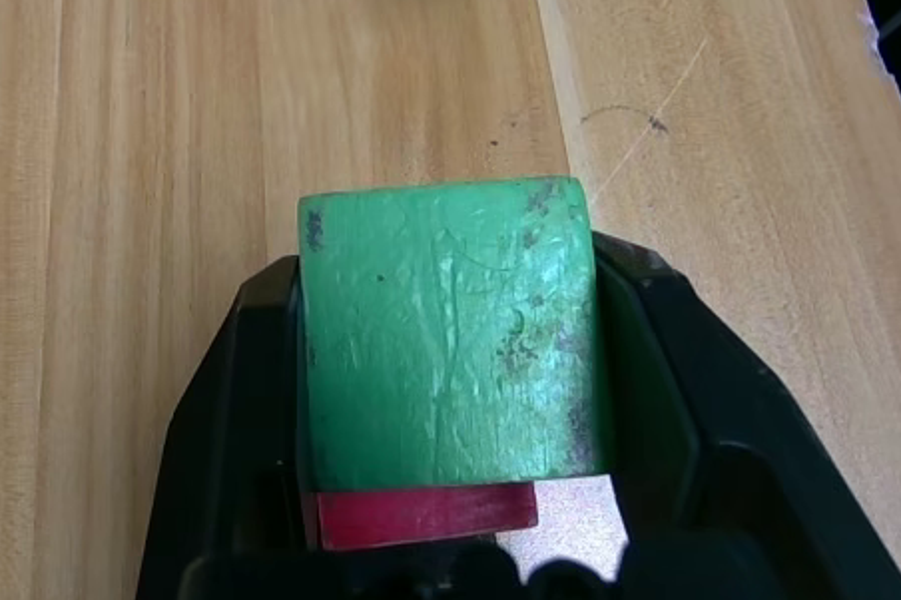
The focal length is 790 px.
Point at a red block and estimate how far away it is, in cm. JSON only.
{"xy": [357, 521], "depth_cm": 11.8}
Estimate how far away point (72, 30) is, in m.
0.226
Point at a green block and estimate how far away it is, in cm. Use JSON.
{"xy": [449, 292], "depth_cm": 10.6}
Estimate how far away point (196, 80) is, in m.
0.219
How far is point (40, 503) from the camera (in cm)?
18.2
